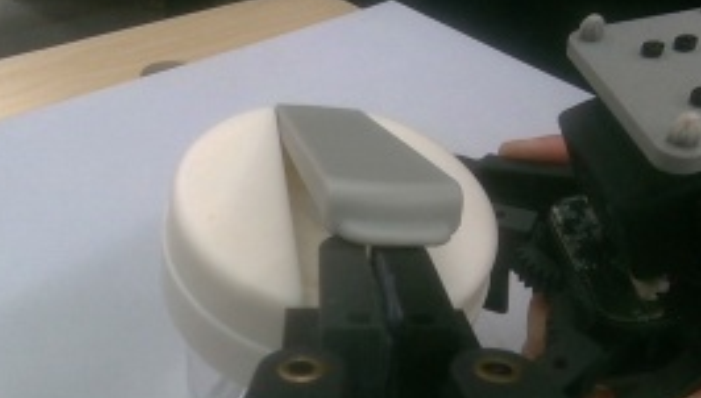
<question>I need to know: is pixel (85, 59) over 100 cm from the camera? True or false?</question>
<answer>false</answer>
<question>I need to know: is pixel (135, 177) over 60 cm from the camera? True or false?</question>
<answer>false</answer>
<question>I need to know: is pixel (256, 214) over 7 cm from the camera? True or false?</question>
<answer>true</answer>
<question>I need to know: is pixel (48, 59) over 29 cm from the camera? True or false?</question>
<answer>true</answer>
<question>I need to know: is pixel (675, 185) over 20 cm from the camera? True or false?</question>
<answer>false</answer>
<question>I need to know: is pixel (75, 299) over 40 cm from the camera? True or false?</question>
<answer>false</answer>
